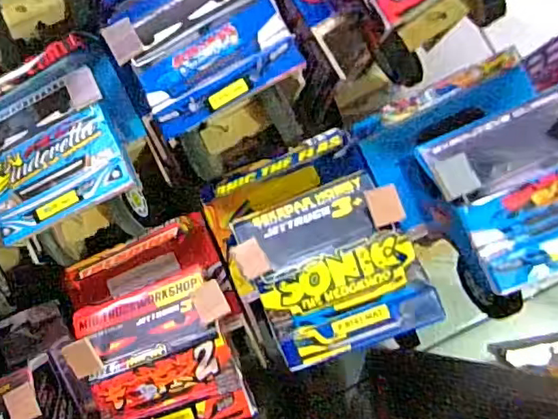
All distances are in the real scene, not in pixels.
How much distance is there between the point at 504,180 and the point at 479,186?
0.015 metres

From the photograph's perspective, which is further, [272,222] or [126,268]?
[126,268]

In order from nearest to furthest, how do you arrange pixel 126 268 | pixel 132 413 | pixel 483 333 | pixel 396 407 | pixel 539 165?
pixel 132 413 < pixel 539 165 < pixel 126 268 < pixel 396 407 < pixel 483 333

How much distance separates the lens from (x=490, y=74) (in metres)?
0.428

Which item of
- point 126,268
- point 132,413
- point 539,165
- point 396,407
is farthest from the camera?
point 396,407

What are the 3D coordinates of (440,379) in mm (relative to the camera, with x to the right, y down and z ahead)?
(160, 179, 606)

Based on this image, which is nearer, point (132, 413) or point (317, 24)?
point (132, 413)

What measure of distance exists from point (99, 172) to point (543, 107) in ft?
0.922

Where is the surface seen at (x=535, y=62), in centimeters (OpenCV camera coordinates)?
(22.9, -13.4, 60.1)

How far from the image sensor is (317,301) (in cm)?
36.2

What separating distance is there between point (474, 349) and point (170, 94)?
20.30 inches

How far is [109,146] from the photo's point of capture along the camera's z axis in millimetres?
354

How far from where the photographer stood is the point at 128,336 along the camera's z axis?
1.156 feet

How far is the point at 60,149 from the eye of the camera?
0.353m

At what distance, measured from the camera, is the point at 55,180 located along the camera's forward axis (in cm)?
35.2

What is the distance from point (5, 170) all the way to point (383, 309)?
0.268 metres

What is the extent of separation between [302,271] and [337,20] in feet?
0.679

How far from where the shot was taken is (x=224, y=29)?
14.43 inches

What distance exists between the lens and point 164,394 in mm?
344

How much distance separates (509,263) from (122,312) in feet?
0.801

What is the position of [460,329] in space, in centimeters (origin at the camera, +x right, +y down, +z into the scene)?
(21.0, 14.9, 71.8)

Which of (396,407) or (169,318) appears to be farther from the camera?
(396,407)

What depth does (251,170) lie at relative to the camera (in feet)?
1.363
